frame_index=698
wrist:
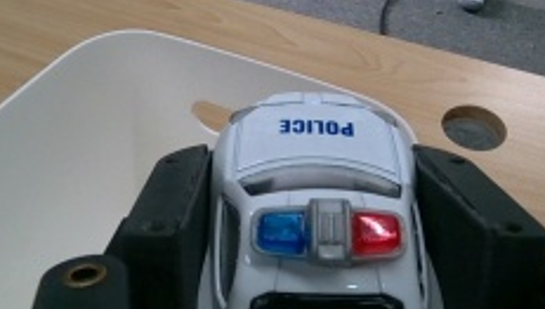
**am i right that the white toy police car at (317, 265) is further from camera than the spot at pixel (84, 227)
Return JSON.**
{"result": false}

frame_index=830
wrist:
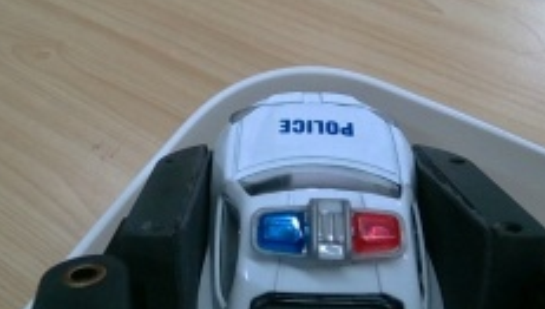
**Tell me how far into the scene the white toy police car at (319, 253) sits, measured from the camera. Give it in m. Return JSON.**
{"result_m": 0.081}

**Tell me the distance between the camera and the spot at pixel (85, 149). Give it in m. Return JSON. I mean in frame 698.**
{"result_m": 0.284}

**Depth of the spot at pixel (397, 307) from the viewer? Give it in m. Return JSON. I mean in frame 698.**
{"result_m": 0.078}

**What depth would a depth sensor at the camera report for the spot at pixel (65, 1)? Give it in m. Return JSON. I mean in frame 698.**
{"result_m": 0.546}

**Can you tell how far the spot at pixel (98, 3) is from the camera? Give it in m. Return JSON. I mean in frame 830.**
{"result_m": 0.350}

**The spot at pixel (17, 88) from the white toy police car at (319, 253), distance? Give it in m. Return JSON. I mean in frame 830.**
{"result_m": 0.291}

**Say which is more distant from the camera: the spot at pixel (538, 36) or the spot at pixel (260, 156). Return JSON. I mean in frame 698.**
{"result": "spot at pixel (538, 36)"}

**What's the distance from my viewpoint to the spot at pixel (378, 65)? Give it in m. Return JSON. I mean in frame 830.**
{"result_m": 0.322}

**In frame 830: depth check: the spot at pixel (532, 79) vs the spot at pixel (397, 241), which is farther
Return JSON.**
{"result": "spot at pixel (532, 79)"}

